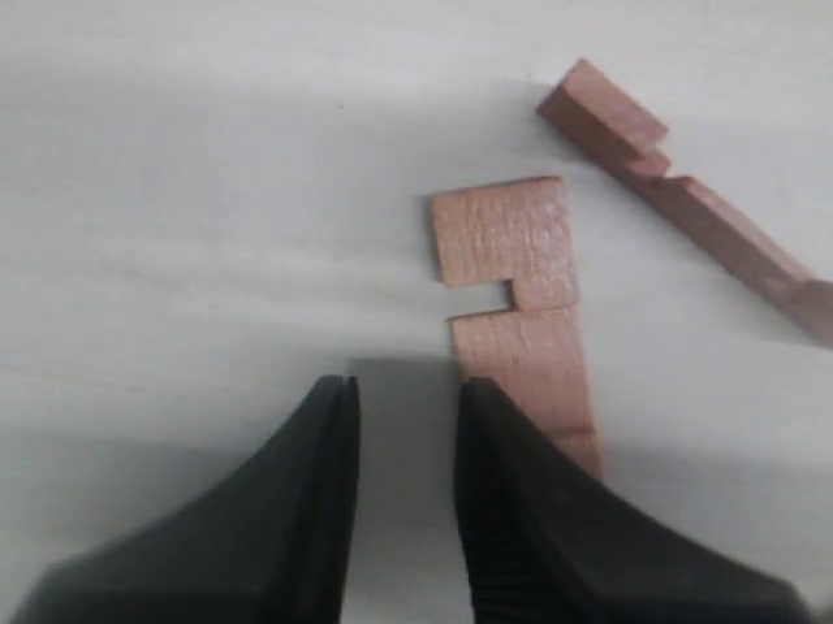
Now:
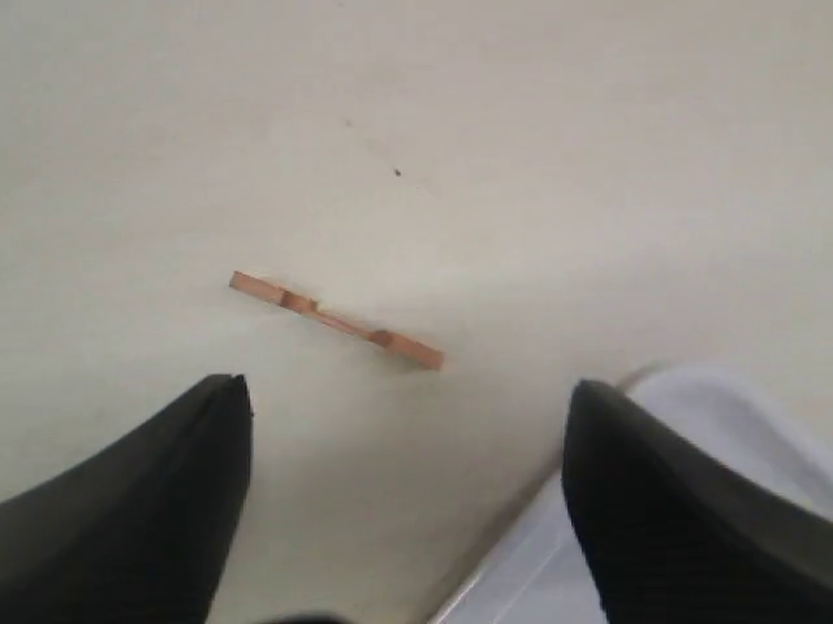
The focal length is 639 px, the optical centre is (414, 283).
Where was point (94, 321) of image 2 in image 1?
[218, 73]
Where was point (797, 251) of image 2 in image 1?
out of view
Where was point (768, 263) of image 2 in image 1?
out of view
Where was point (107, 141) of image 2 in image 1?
out of view
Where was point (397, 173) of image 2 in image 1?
out of view
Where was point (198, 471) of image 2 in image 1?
on the gripper
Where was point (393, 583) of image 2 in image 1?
out of view
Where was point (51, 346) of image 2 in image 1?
[130, 94]
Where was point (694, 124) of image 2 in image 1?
out of view
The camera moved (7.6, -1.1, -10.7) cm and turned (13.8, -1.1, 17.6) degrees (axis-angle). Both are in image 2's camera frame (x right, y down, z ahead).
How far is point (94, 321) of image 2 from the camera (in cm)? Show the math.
Same point in image 1: (218, 73)
Lens distortion: small
Corrected for the turn = (218, 73) rotated by (-13.8, 1.1, -17.6) degrees = (209, 296)
Shift in x = 209 - 94 = 115 px
Pixels from centre = 209 - 414 = -205 px
Depth = (focal length * move right - pixels from centre * move ahead) / shift = (639 * 7.6 - (-205) * (-10.7)) / 115 = (4856.4 - 2193.5) / 115 = 2662.9 / 115 = 23.2 cm
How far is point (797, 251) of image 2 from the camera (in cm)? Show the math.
Same point in image 1: out of view, so can't triangulate
Estimated depth ~ 22.2 cm
